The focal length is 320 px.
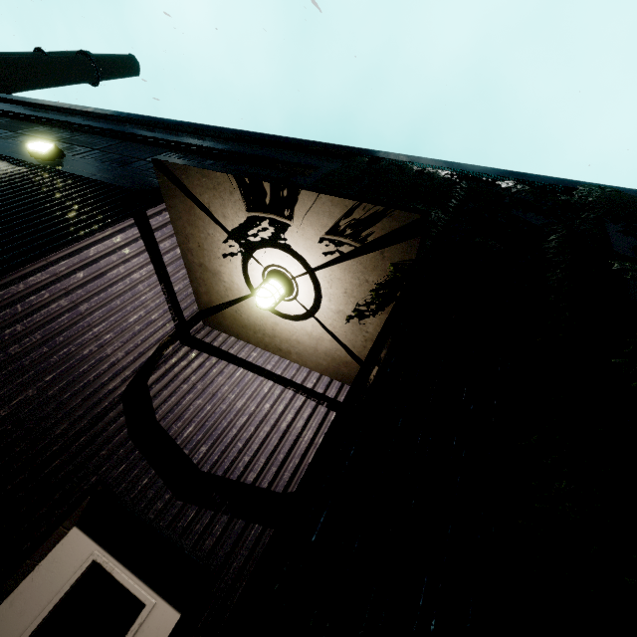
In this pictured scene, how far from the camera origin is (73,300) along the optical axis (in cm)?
323

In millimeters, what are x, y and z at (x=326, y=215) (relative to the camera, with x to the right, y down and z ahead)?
(77, -935, 2891)

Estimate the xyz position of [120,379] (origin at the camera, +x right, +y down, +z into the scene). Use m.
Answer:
(-2.52, 0.78, 4.06)

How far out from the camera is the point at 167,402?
4.08 m

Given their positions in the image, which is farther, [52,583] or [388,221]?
[52,583]

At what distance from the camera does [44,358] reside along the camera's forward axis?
3.16 m

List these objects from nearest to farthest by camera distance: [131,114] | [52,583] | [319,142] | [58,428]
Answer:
[52,583], [58,428], [319,142], [131,114]

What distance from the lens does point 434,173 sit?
4.49 metres

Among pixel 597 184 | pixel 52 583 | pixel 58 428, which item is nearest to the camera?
pixel 52 583

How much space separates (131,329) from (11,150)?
13.9ft

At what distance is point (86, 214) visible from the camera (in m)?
3.55

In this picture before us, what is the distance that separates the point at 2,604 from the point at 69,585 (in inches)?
20.8

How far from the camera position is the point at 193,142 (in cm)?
579

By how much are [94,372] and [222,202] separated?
8.08 ft

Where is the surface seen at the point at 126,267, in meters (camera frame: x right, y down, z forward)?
(-2.19, -0.59, 3.64)

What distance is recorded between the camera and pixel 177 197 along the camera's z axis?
3.66 meters

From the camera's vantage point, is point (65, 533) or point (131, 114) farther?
point (131, 114)

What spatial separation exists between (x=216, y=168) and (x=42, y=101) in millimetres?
8328

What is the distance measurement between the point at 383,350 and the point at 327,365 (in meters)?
2.21

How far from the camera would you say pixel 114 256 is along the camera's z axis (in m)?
3.47

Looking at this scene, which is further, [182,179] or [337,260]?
[182,179]

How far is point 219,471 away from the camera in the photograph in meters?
3.46

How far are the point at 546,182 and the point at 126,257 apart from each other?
529 cm
